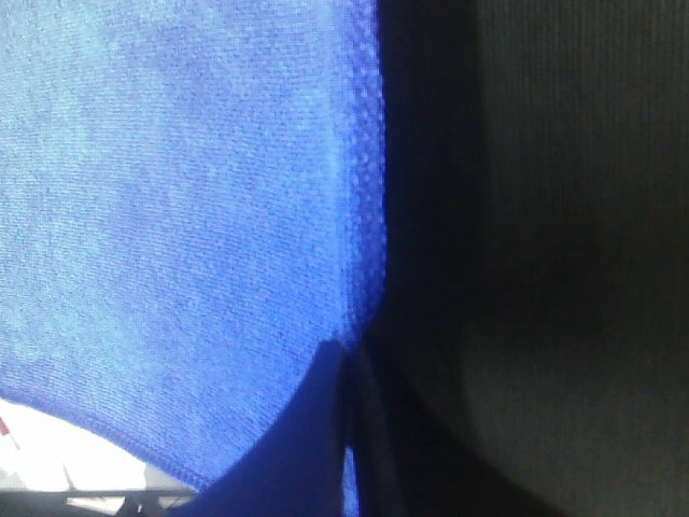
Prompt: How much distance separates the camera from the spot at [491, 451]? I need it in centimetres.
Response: It's 15.0 centimetres away.

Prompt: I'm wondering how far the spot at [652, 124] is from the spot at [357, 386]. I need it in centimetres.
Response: 7.6 centimetres

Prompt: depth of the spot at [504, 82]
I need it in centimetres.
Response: It's about 11.7 centimetres away.

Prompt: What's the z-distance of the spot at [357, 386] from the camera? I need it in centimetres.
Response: The spot at [357, 386] sits about 9.9 centimetres away.

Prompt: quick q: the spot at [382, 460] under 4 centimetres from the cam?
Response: no

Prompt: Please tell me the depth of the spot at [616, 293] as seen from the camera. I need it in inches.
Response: About 4.7 inches.

